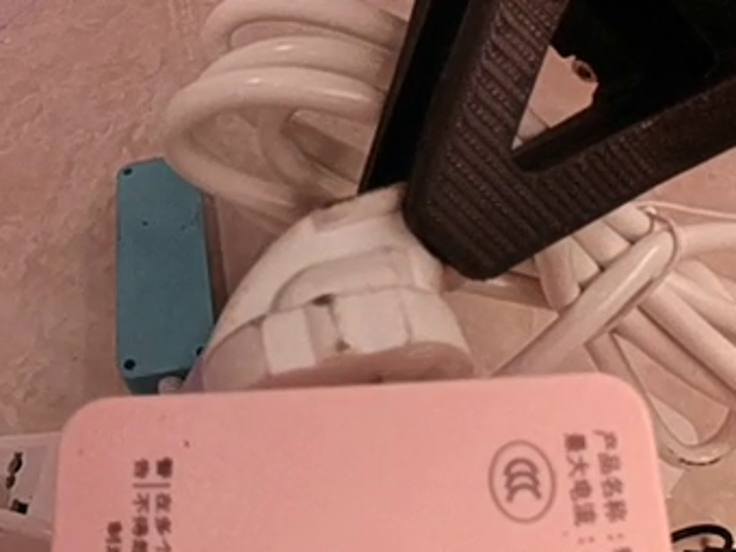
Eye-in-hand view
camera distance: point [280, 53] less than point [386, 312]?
nope
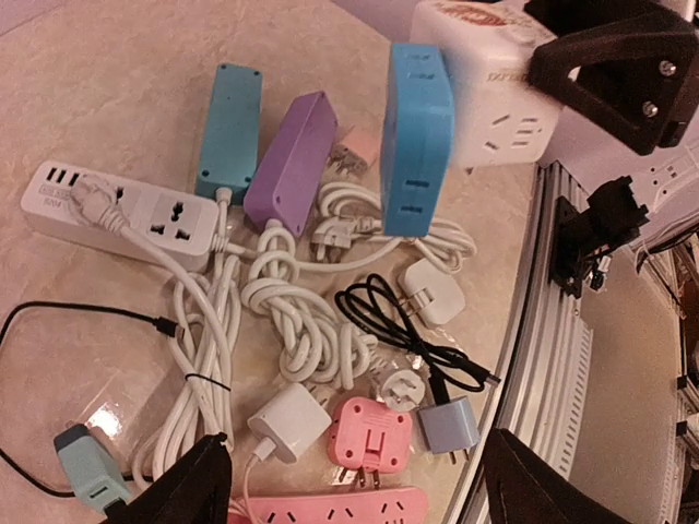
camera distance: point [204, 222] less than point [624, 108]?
nope
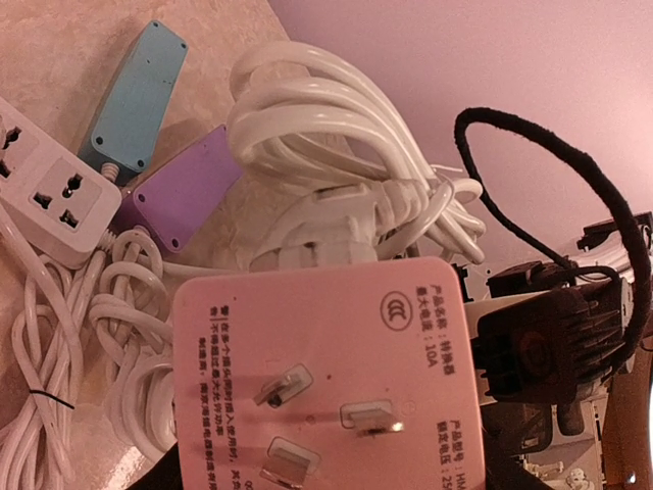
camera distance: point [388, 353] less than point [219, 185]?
yep
